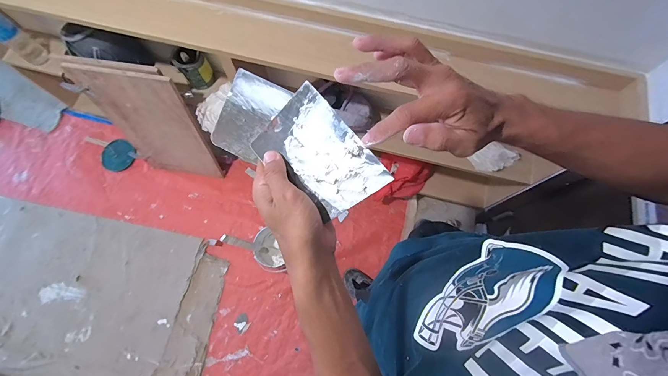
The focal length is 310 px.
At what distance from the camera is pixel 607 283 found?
0.228m

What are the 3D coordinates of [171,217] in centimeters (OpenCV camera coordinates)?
(-76.6, 14.2, 144.2)

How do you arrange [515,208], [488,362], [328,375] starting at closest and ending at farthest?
[488,362] < [328,375] < [515,208]

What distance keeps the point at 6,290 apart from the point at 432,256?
1.890m

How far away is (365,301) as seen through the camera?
53.6cm

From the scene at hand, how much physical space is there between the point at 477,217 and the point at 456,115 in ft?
4.334

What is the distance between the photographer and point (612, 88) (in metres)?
0.760

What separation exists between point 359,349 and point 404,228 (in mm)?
1222

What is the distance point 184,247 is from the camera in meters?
1.423

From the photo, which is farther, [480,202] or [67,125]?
[67,125]

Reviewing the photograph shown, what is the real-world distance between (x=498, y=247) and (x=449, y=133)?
167mm

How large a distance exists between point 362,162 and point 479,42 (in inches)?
25.49

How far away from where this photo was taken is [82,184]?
1.504 m

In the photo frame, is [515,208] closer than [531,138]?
No

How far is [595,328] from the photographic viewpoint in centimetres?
20.1

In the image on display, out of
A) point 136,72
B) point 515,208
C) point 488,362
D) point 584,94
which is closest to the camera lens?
point 488,362

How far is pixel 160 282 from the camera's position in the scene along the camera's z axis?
4.475 ft

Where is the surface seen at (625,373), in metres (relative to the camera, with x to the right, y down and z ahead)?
(0.134, 0.085, 0.140)

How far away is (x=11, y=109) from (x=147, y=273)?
1216mm

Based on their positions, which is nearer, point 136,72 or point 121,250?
point 136,72

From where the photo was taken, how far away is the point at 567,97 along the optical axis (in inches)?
31.35

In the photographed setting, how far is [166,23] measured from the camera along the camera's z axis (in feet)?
2.667

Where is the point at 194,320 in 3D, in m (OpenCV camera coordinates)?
(-0.592, 0.563, 1.298)
